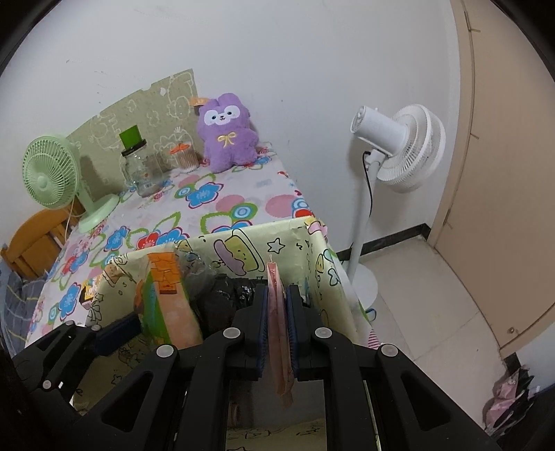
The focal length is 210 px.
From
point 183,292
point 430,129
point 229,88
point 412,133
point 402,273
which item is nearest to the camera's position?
point 183,292

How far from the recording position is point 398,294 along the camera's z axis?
0.91 m

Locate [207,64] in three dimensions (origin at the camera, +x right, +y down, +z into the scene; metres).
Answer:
(-0.180, -0.459, 0.407)

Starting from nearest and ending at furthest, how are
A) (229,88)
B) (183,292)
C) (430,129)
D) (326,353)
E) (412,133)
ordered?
(326,353)
(183,292)
(430,129)
(412,133)
(229,88)

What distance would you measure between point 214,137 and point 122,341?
45.5 centimetres

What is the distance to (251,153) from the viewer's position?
470mm

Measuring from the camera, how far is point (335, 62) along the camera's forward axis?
0.46m

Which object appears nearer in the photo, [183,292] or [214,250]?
[183,292]

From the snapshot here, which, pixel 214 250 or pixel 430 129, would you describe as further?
pixel 430 129

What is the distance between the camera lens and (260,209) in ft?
1.12

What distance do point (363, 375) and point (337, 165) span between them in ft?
2.40

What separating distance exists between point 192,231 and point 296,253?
21.9 cm

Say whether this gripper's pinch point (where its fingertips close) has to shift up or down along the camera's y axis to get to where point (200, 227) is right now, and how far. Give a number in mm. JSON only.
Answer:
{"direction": "up", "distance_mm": 54}

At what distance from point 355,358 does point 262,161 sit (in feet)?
1.56

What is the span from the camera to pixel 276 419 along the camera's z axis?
123 millimetres

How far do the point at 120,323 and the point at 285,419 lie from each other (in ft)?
0.47

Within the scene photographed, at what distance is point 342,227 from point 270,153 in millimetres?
528

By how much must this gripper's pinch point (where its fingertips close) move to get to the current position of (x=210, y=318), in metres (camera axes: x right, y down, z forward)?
(-0.045, 0.018, 0.003)

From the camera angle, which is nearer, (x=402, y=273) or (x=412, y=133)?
(x=412, y=133)

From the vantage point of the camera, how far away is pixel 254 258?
17.0cm

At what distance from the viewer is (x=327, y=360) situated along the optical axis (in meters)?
0.07

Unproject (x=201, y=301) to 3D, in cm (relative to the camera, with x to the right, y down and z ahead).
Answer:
(-5.3, 4.5, 14.0)

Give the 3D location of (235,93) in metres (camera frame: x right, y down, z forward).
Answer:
(-0.110, -0.397, 0.482)

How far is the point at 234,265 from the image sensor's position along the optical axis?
0.563 feet

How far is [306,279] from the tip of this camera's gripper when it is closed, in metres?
0.06

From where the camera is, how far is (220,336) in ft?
0.24

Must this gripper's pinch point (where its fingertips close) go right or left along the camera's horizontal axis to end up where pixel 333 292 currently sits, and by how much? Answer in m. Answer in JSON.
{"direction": "right", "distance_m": 0.031}
